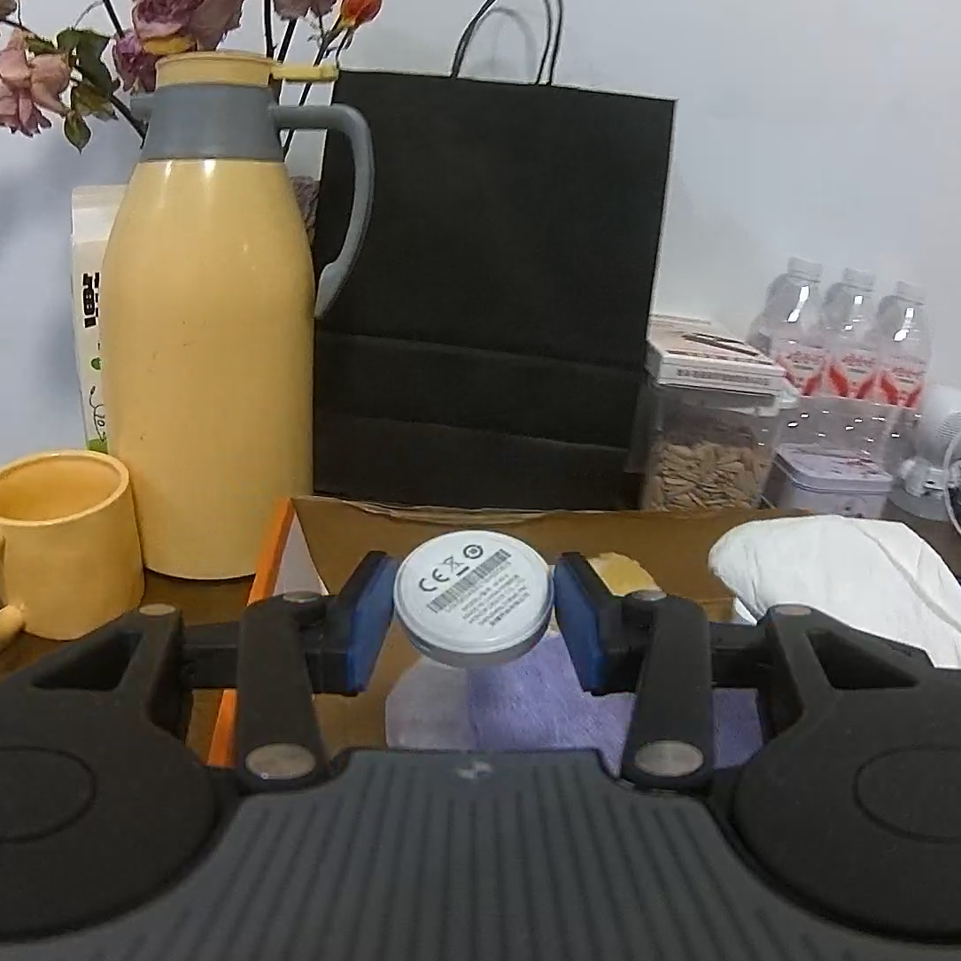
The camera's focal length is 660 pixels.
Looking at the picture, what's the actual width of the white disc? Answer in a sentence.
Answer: My estimate is 1.3 in.
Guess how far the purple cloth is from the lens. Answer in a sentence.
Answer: The depth is 8.7 in.
